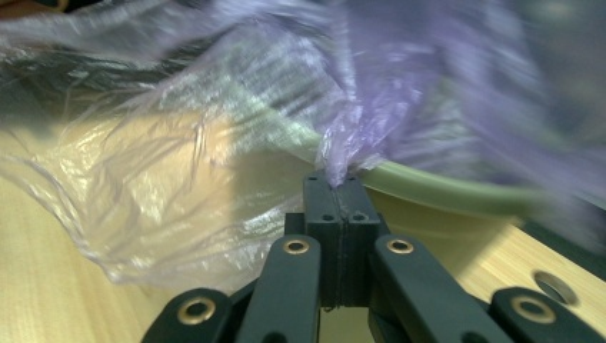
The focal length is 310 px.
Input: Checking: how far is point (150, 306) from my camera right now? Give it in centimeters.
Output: 24.7 cm
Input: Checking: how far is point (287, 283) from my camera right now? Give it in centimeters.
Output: 5.7 cm
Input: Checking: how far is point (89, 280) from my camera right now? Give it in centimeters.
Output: 25.5 cm
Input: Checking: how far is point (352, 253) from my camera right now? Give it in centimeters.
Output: 7.7 cm
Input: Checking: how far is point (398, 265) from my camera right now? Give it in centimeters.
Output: 6.3 cm
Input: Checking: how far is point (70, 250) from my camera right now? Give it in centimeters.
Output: 27.4 cm
